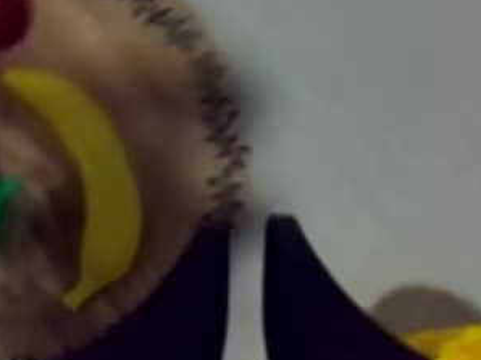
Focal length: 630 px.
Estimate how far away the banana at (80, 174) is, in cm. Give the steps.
Physical span ≈ 12.3 cm
Edge pixels: (52, 73), (111, 281)
Apparent span = √((111 - 52)² + (281 - 73)²) = 216 px
Distance from the camera = focal length × physical span / apparent span = 630 × 12.3 / 216 = 35.9 cm
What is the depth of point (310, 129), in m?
0.411
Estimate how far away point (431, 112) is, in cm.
44.1
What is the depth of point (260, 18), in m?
0.415
